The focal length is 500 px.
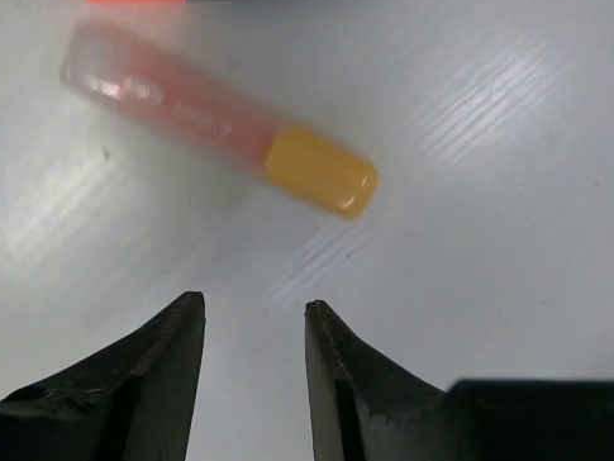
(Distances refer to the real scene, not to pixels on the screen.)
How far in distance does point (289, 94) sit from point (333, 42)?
2.5 cm

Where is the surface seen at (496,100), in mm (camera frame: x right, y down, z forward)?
(77, -53, 209)

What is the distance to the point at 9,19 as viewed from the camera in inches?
6.31

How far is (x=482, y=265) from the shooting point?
0.233 metres

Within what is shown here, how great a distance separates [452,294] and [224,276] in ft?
0.348

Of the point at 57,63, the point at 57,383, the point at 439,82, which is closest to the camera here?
the point at 57,383

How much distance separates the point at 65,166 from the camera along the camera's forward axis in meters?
0.178

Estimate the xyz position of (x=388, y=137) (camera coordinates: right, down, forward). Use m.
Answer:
(0.032, -0.037, 0.203)

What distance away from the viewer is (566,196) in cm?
23.2

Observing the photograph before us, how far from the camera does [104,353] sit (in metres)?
0.093

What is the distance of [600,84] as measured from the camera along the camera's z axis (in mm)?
218

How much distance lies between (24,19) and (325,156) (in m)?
0.112

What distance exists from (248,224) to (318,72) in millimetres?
64

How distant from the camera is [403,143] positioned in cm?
20.6

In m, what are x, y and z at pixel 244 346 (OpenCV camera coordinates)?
(-0.028, 0.051, 0.218)

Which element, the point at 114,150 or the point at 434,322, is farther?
the point at 434,322

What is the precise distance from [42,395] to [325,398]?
1.98 inches

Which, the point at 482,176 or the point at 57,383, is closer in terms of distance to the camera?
the point at 57,383

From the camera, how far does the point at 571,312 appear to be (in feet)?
0.832

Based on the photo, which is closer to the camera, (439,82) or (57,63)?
(57,63)

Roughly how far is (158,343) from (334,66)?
13.1 centimetres

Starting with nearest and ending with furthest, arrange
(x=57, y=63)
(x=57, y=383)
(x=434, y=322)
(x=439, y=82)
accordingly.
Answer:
(x=57, y=383)
(x=57, y=63)
(x=439, y=82)
(x=434, y=322)

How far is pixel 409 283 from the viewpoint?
0.227 meters
